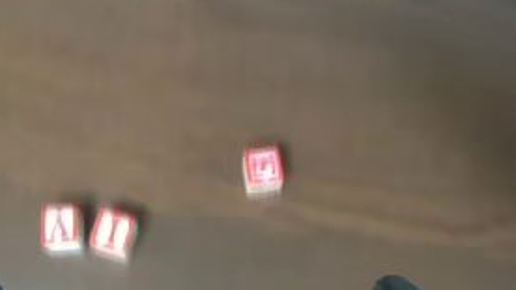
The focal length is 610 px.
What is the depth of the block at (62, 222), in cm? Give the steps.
True size ≈ 4.1 cm
Endpoints: (62, 204), (62, 253)
Size in the image = 253 - 204 = 49 px
Depth = focal length × true size / size in the image = 610 × 4.1 / 49 = 51.0 cm
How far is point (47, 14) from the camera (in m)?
0.631
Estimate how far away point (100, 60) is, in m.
0.604
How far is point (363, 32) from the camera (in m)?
0.597
